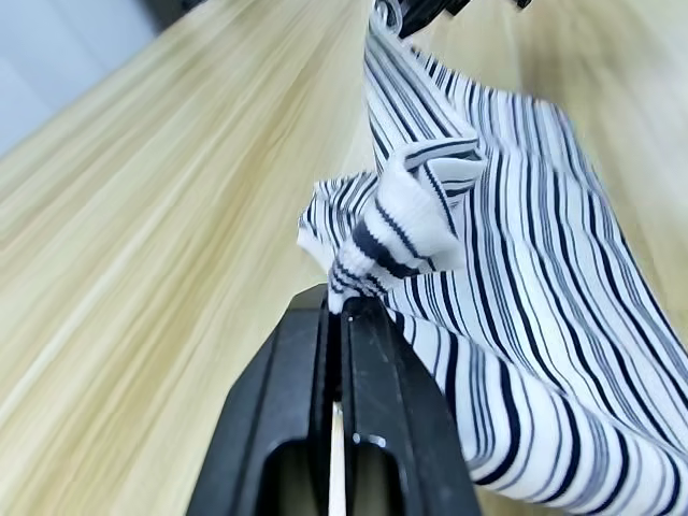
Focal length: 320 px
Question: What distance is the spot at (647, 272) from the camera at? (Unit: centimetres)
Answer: 19.7

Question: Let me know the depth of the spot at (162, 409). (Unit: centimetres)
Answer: 22.1

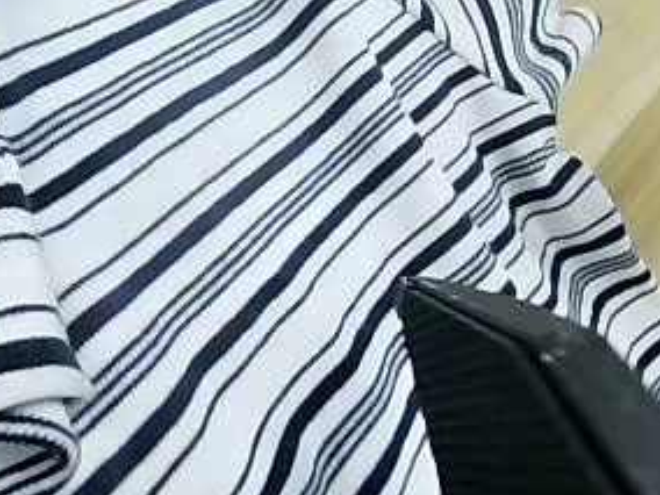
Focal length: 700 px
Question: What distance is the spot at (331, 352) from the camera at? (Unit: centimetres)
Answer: 13.5

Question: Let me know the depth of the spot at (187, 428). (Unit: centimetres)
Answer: 10.6

